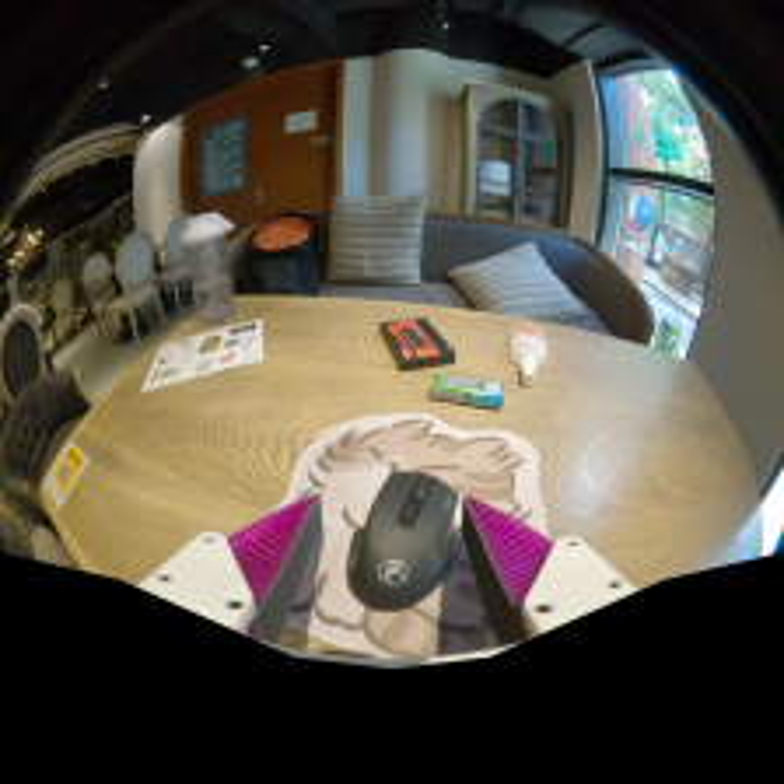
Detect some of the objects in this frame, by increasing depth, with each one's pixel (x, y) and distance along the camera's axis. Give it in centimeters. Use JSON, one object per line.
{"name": "black computer mouse", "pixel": [407, 540], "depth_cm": 18.5}
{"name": "cartoon mouse pad", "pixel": [348, 463], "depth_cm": 28.0}
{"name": "white plastic bottle", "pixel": [530, 348], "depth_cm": 42.0}
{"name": "clear plastic cup", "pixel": [204, 243], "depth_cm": 42.1}
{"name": "black and red box", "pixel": [411, 344], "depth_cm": 43.0}
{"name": "white sticker sheet", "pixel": [229, 348], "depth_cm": 45.4}
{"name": "gray sofa", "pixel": [614, 306], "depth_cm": 100.4}
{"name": "striped pillow", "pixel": [516, 281], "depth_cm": 110.7}
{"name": "black backpack", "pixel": [288, 271], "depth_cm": 115.3}
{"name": "striped pillow", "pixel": [379, 239], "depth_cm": 124.0}

